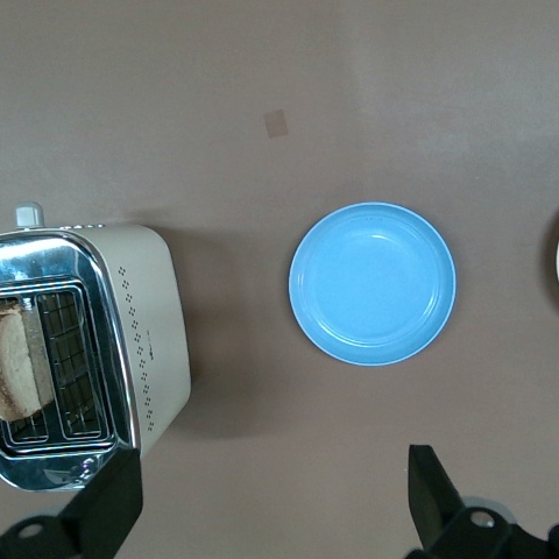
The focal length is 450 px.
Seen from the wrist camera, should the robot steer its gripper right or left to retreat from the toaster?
Right.
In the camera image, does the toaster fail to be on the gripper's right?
Yes.
